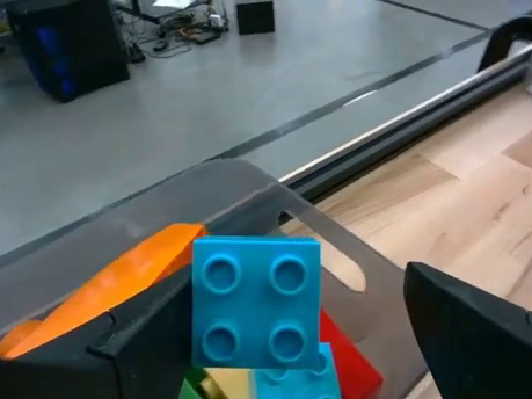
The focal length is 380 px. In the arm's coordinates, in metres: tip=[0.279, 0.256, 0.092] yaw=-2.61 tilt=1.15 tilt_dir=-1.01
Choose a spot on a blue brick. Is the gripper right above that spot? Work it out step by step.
Blue brick: at (257, 298)
Where the gripper would land: (305, 278)
Offset right in the picture ≈ -0.013 m
Offset up in the picture ≈ -0.014 m
Picture right, in the arm's axes = (cos(yaw), sin(yaw)) = (cos(-2.61), sin(-2.61)) = (-0.862, -0.507)
Picture up, in the arm's axes = (-sin(yaw), cos(yaw)) = (0.507, -0.862)
Move = offset right × picture right + offset up × picture up = -0.013 × (-0.862, -0.507) + (-0.014) × (0.507, -0.862) = (0.004, 0.019) m
Target = tip + move = (0.279, 0.256) + (0.004, 0.019) = (0.283, 0.275) m
Length of the move = √(0.004² + 0.019²) = 0.019 m
Lined up (within 0.02 m)? 0.019 < 0.02, so yes
